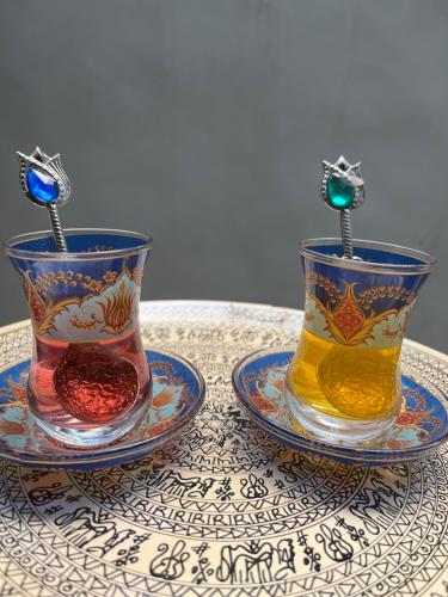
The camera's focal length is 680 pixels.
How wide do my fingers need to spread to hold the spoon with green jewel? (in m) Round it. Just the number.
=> 0.02
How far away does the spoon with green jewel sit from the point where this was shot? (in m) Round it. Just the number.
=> 0.30
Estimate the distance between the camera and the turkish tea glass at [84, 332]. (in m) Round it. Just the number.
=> 0.28
